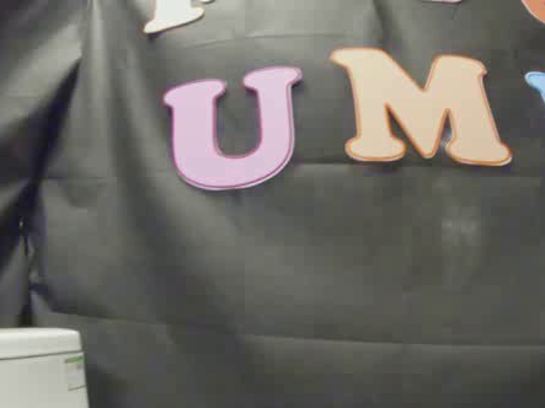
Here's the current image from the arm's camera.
Input: Camera distance of the point at [508, 116]?
(A) 0.178 m (B) 1.354 m (C) 0.688 m (D) 0.349 m
Output: (C)
Input: Work out how far the point at [294, 304] is from the camera's viewpoint.
(A) 0.669 m (B) 1.147 m (C) 0.390 m
Output: (A)
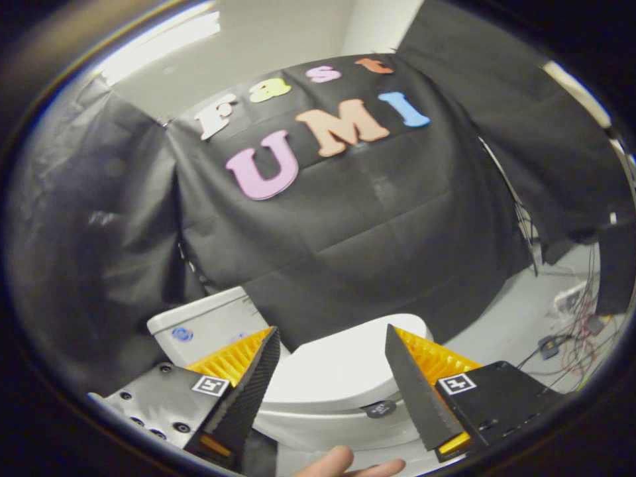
Input: Camera distance of the tank @ [206, 324]?
(A) 0.426 m (B) 0.199 m
Output: (A)
Input: Work out how far the point at [516, 217] is from the camera's viewpoint.
(A) 0.718 m (B) 0.421 m
Output: (A)
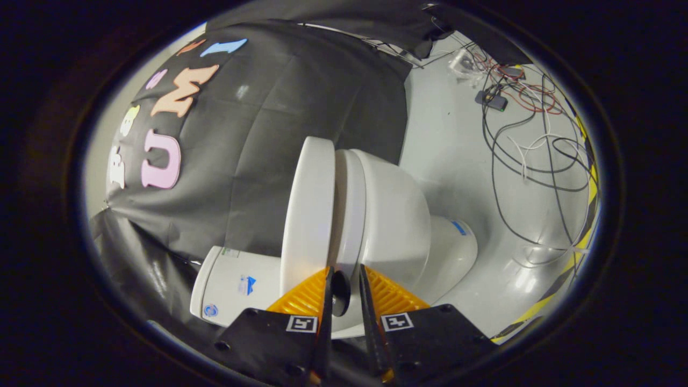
Input: Camera distance of the glossy white floor @ [463, 162]?
(A) 0.094 m (B) 0.909 m (C) 0.427 m (D) 0.200 m
Output: (C)
Input: Work out how far the tank @ [231, 285] is from the camera's viewpoint.
(A) 0.603 m (B) 0.326 m (C) 0.177 m
Output: (B)
